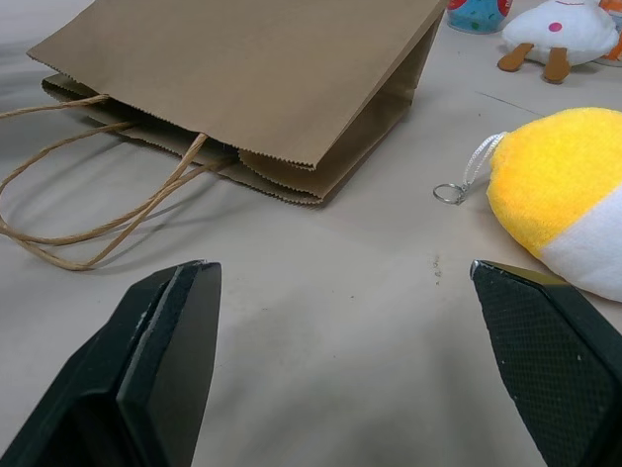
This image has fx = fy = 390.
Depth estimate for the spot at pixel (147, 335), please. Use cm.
6
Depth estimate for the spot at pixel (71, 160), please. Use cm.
21
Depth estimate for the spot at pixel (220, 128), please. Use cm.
18
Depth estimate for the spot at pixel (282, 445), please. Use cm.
11
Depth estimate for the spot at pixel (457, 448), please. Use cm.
11
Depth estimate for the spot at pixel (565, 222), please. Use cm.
15
